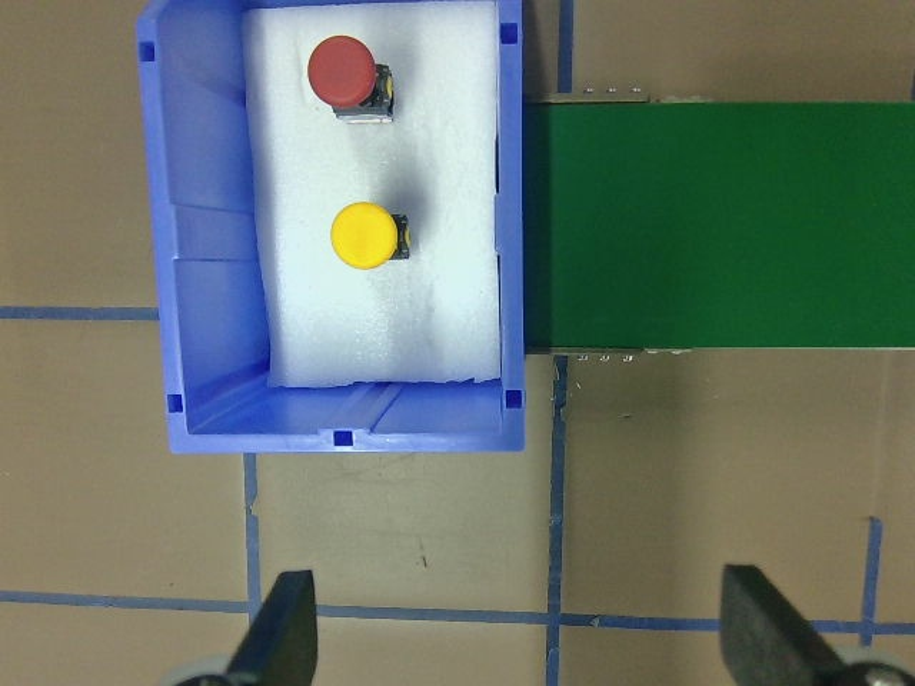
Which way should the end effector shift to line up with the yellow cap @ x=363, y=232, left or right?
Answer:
left
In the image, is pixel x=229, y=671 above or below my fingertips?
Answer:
below
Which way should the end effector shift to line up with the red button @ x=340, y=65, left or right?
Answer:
left
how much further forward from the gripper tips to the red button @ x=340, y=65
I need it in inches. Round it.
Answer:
9 in
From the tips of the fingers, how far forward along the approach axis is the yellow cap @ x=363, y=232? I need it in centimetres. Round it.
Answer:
23 cm
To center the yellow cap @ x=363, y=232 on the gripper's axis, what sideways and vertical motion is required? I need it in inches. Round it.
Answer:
3 in to the left, 4 in up
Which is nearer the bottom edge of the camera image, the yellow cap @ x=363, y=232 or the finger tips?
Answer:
the finger tips
